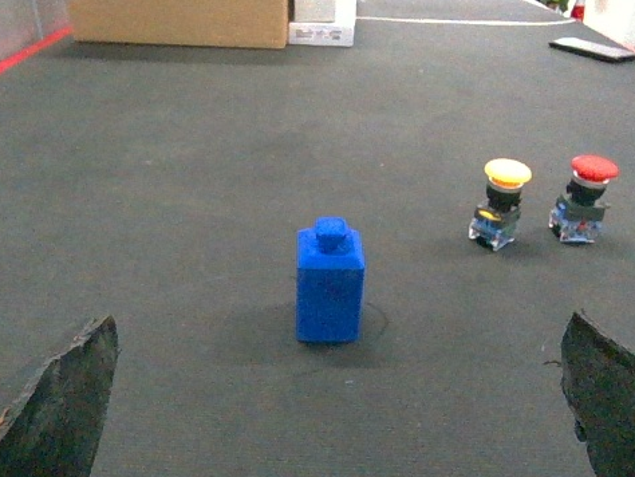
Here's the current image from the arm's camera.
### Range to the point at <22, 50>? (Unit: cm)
approximately 107.6 centimeters

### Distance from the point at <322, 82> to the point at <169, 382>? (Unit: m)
approximately 0.689 meters

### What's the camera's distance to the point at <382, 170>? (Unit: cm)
approximately 65.1 centimeters

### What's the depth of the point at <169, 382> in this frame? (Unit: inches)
approximately 14.5 inches

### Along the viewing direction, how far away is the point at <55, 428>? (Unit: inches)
approximately 3.0 inches

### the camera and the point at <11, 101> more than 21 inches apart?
yes

